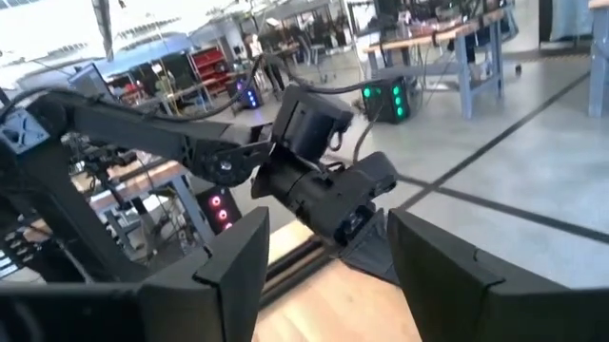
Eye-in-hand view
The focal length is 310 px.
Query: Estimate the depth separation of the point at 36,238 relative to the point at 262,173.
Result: 1.05 metres
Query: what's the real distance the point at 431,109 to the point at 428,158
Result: 1.19 metres
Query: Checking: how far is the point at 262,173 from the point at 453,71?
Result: 3.09 metres
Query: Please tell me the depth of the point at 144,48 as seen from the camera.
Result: 4.65 metres
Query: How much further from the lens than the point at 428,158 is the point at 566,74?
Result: 0.63 metres
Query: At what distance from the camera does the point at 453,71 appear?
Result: 2.91 metres
